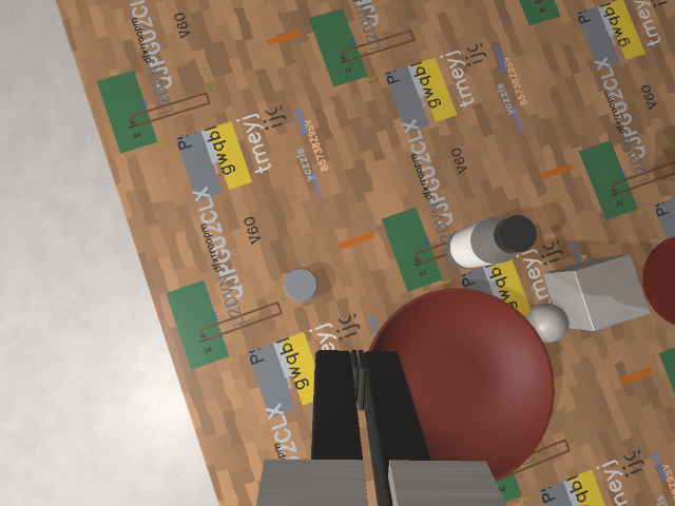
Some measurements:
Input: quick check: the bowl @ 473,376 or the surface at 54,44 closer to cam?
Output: The bowl @ 473,376.
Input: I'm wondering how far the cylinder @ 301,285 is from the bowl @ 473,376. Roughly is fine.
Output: 20 cm.
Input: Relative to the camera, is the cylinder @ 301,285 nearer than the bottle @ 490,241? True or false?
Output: False.
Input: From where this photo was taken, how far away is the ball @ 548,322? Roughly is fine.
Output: 45 cm.
